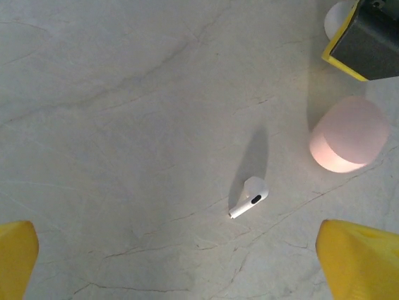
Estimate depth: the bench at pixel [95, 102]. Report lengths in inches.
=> About 8 inches.
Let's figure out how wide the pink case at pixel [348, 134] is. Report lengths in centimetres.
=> About 6 centimetres.
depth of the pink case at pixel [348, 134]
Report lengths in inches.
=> About 7 inches.
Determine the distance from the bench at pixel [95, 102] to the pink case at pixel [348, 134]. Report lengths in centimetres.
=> About 18 centimetres.
